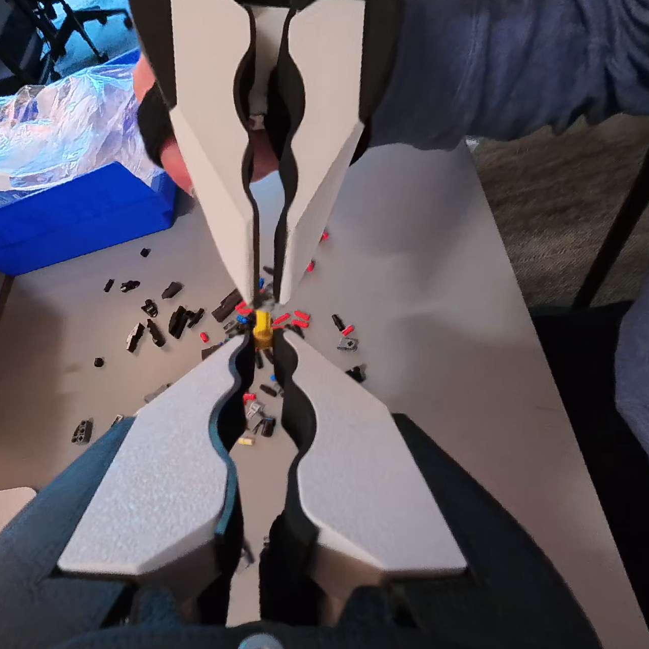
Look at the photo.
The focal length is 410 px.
The grey table @ column 437, row 365 has a depth from the camera of 0.321 m.
The plastic bag @ column 52, row 138 has a depth from the camera of 0.445 m.
Checking the spot at pixel column 177, row 85 against the blue bin @ column 63, row 217, the one with less depth is the spot at pixel column 177, row 85.
The Euclidean distance from the blue bin @ column 63, row 217 to the plastic bag @ column 52, row 138 measures 0.085 m.
